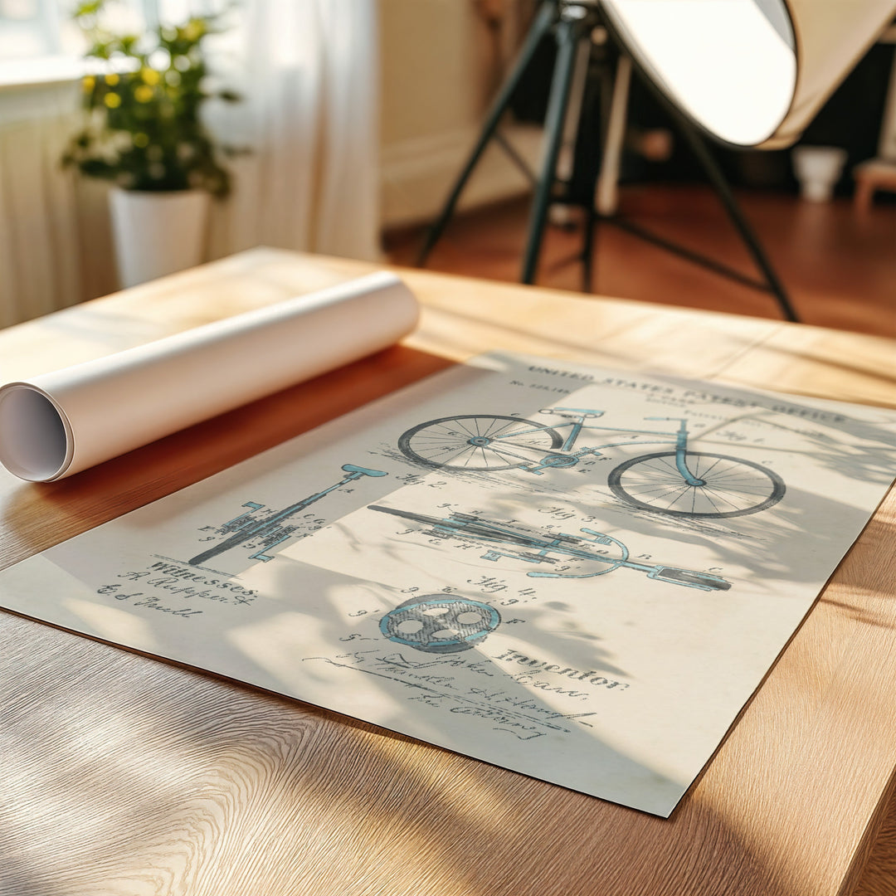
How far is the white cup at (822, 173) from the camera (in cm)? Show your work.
Edges: (819, 146), (819, 202)
Actual size ≈ 21.7 cm
Size in the image = 202 - 146 = 56 px
Focal length ≈ 1090 px
Distance from the camera = focal length * actual size / size in the image = 1090 * 21.7 / 56 = 422.4 cm
